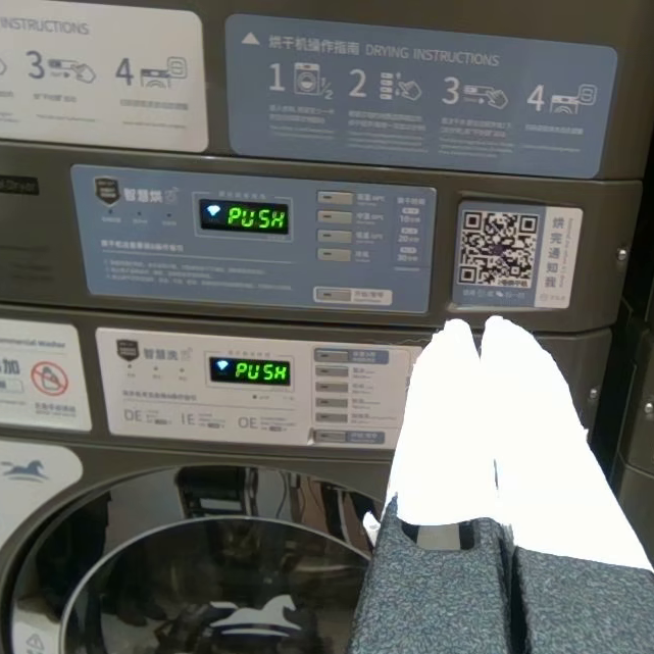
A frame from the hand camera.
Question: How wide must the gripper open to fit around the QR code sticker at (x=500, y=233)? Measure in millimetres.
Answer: 61 mm

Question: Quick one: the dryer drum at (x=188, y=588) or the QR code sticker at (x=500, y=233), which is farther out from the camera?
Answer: the dryer drum

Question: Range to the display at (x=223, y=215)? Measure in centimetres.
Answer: 53 cm

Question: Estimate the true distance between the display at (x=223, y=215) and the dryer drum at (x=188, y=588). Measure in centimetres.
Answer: 41 cm

